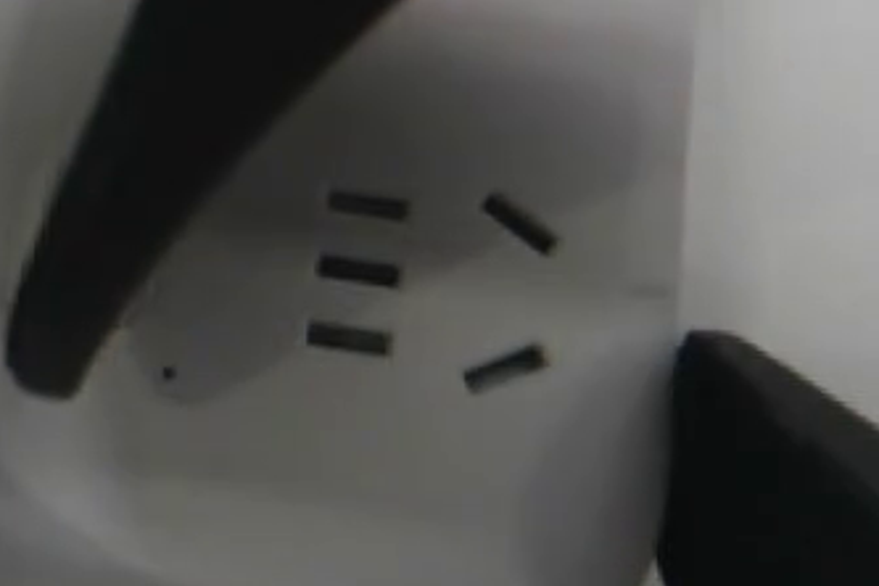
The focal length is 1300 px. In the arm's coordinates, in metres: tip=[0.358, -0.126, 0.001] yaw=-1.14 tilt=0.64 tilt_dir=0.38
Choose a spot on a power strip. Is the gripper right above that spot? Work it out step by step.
Power strip: pixel (484, 463)
Spot straight below the gripper: (272, 490)
Offset right in the image ≈ 0.017 m
Offset up in the image ≈ 0.002 m
Image right, in the arm's axes = (cos(yaw), sin(yaw)) = (cos(-1.14), sin(-1.14)) = (0.418, -0.909)
Image up, in the arm's axes = (-sin(yaw), cos(yaw)) = (0.909, 0.418)
Move = offset right × image right + offset up × image up = 0.017 × (0.418, -0.909) + 0.002 × (0.909, 0.418) = (0.009, -0.015) m
Target = tip + move = (0.358, -0.126) + (0.009, -0.015) = (0.367, -0.141) m
Length of the move = √(0.009² + (-0.015)²) = 0.017 m
Lined up (within 0.02 m)? 0.017 < 0.02, so yes
